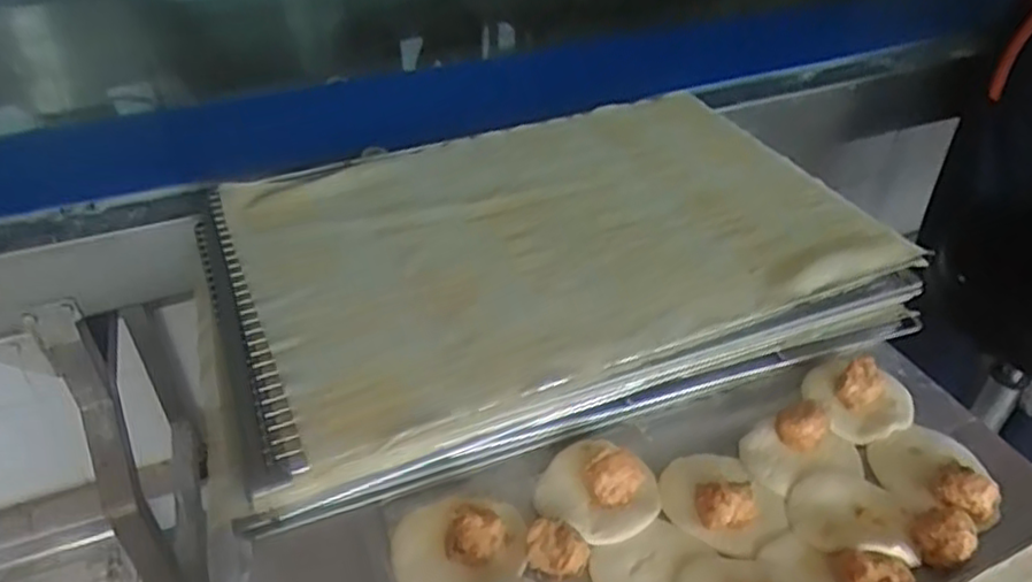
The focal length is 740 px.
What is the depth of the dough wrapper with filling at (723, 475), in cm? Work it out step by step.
Edges: (670, 462), (764, 544)
True span ~ 9.3 cm
Apparent span = sqrt((764 - 670)**2 + (544 - 462)**2) = 125 px
Distance from the camera = focal length * true span / apparent span = 740 * 9.3 / 125 = 55.1 cm
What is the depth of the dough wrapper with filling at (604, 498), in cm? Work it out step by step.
Edges: (552, 459), (653, 522)
True span ~ 8.9 cm
Apparent span = sqrt((653 - 552)**2 + (522 - 459)**2) = 119 px
Distance from the camera = focal length * true span / apparent span = 740 * 8.9 / 119 = 55.3 cm
